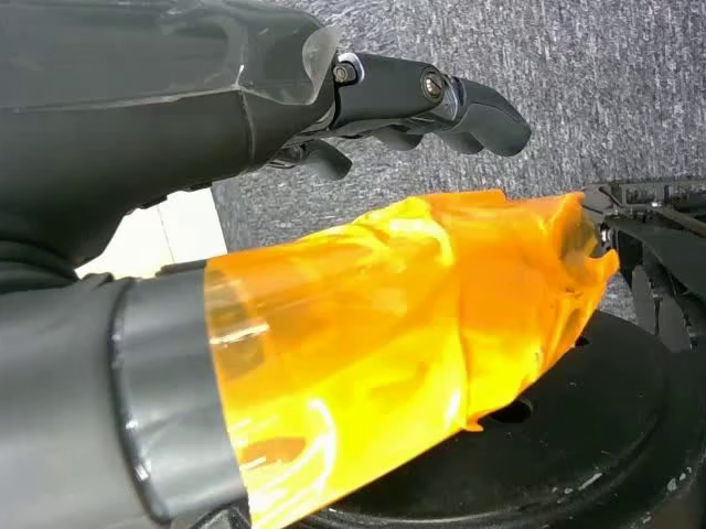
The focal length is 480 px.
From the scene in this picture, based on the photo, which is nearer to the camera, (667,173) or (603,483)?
(603,483)

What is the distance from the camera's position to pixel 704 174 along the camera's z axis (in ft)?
1.643

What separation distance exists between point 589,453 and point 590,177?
1.941 ft

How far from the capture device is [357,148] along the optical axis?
2.712ft

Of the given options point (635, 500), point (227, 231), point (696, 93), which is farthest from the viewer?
point (227, 231)

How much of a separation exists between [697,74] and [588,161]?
147 millimetres

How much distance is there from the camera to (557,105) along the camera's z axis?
0.594 m

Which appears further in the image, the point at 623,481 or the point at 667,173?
the point at 667,173

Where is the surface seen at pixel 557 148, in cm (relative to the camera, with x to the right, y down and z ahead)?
(27.1, -15.4, 61.0)

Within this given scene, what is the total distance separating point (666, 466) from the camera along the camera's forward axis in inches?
3.16

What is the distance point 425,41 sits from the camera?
69.0cm

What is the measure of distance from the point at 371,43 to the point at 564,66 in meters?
0.307

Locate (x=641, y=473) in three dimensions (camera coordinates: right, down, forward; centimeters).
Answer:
(5.1, 3.7, 7.9)

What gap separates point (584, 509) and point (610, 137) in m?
0.593

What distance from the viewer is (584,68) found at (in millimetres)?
561

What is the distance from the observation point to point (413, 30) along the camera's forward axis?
27.45 inches

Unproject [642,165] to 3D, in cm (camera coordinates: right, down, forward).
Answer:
(34.9, -11.9, 54.3)

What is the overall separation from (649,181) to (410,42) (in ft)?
1.281

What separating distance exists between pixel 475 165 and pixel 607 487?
662 millimetres

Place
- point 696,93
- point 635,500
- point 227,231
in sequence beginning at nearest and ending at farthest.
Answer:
point 635,500 → point 696,93 → point 227,231

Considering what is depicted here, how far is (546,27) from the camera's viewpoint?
0.576 meters

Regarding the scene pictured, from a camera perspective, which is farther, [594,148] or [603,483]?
[594,148]

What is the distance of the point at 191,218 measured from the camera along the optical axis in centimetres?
119.9
